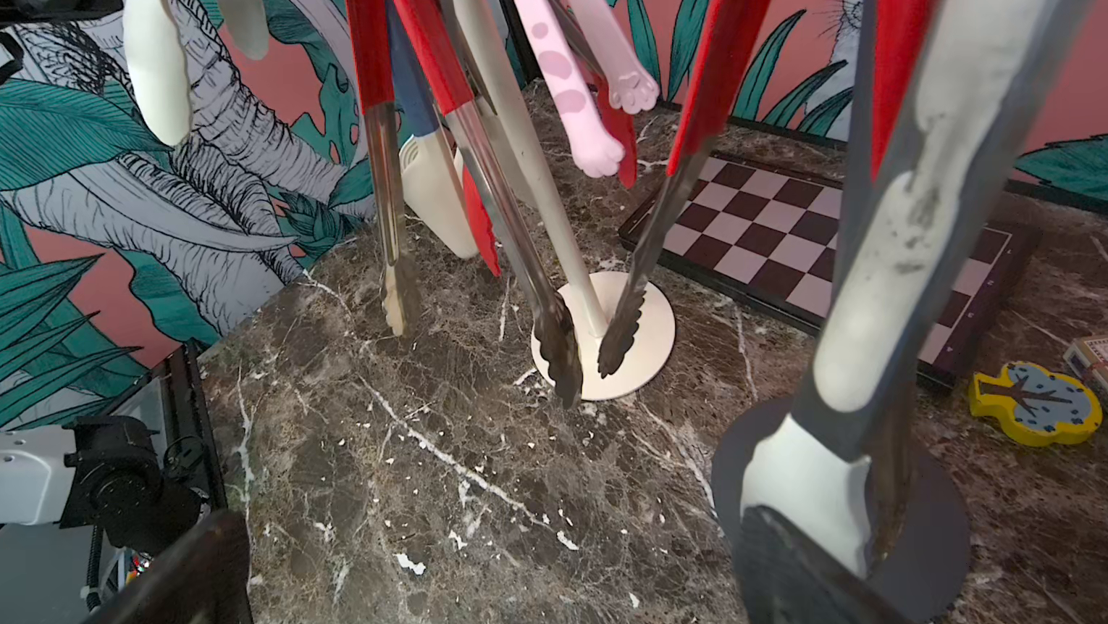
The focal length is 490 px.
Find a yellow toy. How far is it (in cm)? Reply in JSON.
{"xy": [1042, 406], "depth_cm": 30.6}
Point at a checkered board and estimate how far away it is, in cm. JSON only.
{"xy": [752, 237], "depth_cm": 45.2}
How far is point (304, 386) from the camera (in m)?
0.596
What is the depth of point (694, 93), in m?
0.122
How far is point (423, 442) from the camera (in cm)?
48.0
